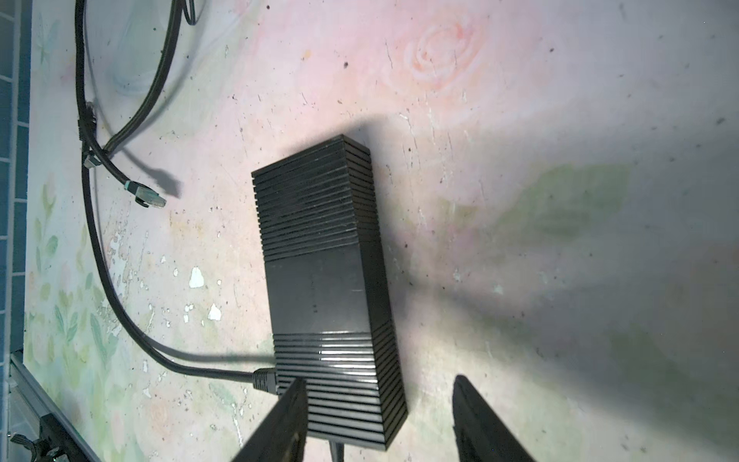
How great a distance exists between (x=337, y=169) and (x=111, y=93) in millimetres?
341

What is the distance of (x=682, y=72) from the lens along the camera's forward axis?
0.094 m

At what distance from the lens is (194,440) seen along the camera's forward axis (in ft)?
0.749

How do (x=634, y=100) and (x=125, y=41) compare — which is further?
(x=125, y=41)

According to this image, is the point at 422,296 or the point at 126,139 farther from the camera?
the point at 126,139

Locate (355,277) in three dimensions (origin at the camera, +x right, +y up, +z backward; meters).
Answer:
(-0.009, -0.016, -0.124)

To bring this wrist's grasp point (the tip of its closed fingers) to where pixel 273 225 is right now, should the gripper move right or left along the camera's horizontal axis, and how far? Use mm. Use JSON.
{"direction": "left", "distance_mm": 56}

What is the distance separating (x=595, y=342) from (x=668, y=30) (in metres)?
0.113

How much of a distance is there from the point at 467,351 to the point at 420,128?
0.354 ft

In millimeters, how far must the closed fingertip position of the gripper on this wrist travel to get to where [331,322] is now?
43

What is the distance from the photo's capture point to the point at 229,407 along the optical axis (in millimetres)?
206

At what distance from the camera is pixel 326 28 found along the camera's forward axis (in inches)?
6.36

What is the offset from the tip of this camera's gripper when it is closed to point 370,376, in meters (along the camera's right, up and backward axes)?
(-0.001, -0.008, -0.025)

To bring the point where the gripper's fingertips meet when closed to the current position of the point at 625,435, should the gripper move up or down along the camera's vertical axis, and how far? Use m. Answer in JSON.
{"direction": "down", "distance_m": 0.021}

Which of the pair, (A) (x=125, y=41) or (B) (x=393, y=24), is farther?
(A) (x=125, y=41)

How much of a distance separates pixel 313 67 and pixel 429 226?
0.402 feet

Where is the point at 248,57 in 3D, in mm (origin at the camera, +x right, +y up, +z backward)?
(-94, 128, -192)

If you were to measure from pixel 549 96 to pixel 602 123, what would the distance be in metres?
0.023

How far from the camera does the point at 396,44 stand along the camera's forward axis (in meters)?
0.141

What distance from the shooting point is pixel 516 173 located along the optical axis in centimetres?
11.7

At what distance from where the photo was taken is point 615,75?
0.102 m

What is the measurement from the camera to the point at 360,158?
138 mm

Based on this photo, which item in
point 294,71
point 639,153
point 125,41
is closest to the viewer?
point 639,153

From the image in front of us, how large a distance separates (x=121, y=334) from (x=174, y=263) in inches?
5.16

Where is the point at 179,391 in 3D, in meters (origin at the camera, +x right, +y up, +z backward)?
(-0.180, -0.128, -0.237)

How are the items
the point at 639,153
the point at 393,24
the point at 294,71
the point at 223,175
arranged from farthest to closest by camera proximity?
the point at 223,175 > the point at 294,71 > the point at 393,24 > the point at 639,153

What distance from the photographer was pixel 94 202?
12.22 inches
